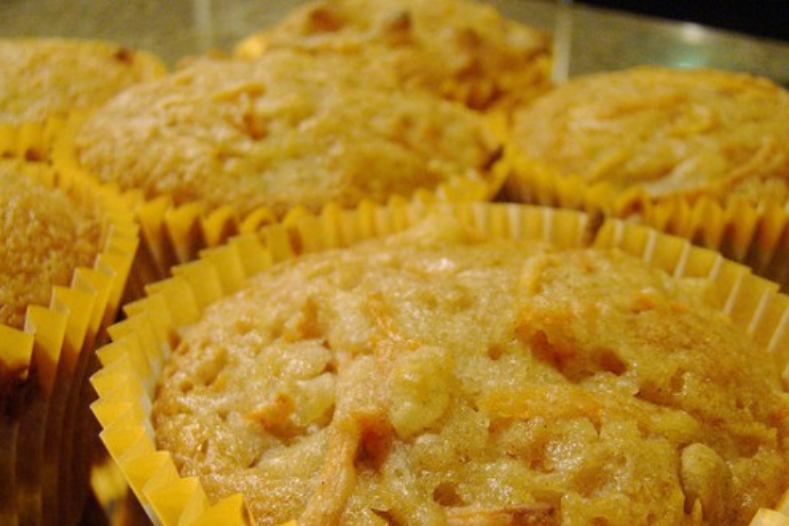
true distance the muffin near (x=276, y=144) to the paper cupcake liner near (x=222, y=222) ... 0.017 m
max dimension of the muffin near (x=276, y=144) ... 0.070 m
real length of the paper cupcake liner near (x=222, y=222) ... 0.066 m
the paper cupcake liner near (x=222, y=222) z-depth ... 0.207 m
